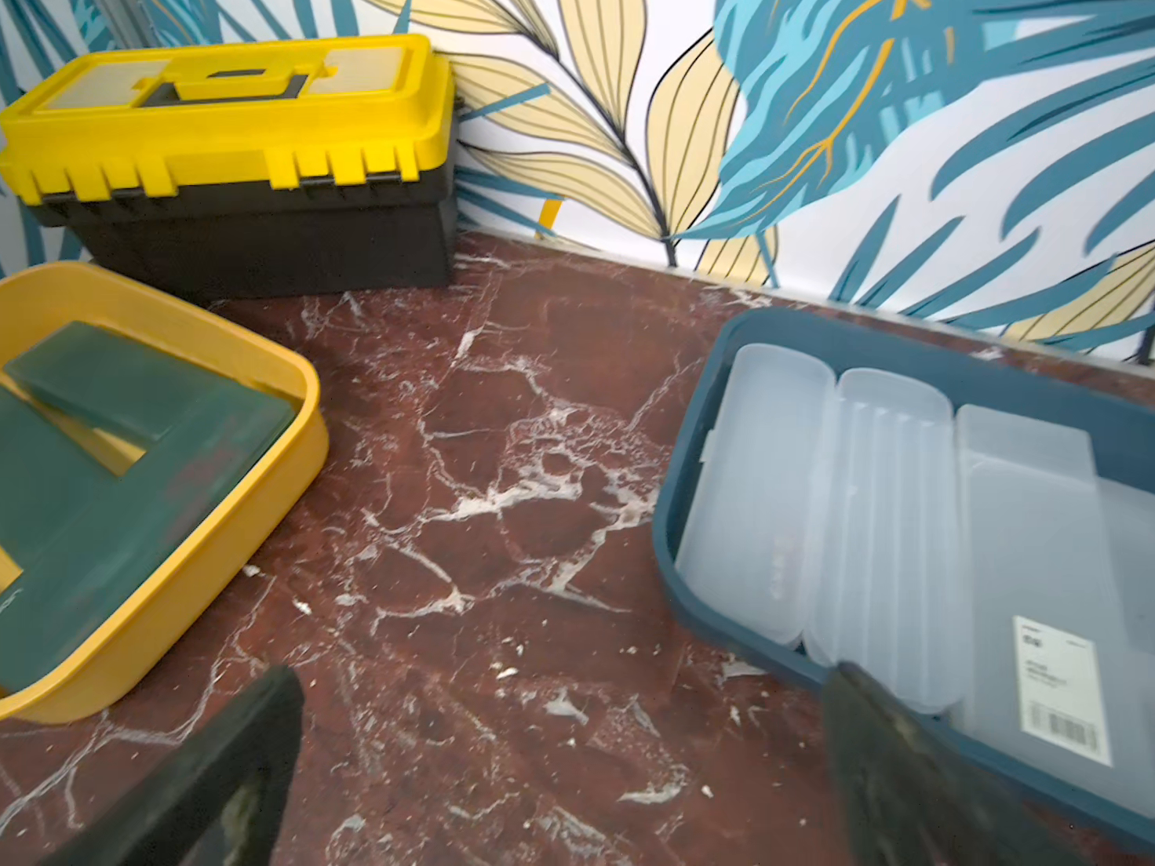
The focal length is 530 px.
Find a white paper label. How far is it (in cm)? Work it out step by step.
Pixel: (1059, 691)
Edges: (1019, 698), (1099, 686)
Size in pixels = √((1099 − 1019)² + (698 − 686)²) = 81 px
Actual size ≈ 3.8 cm
Distance = focal length × actual size / size in pixels = 530 × 3.8 / 81 = 24.9 cm
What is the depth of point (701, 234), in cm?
56.7
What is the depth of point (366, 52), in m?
0.486
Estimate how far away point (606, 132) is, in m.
0.533
